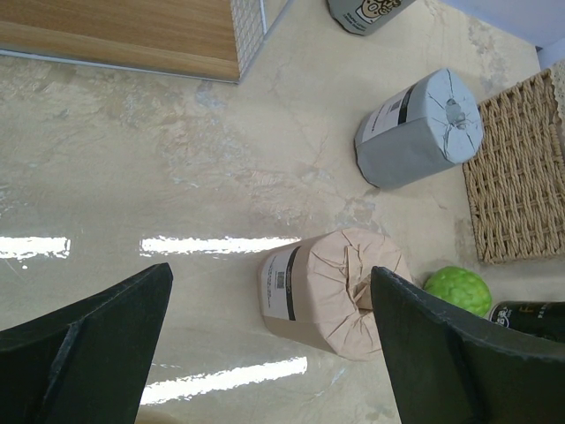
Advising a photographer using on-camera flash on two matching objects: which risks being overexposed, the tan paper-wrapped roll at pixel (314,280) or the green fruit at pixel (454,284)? the tan paper-wrapped roll
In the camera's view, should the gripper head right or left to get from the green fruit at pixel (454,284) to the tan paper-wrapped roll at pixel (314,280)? left
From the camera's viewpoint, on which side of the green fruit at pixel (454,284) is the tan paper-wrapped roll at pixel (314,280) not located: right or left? right
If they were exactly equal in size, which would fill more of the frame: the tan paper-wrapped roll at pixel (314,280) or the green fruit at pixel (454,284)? the tan paper-wrapped roll
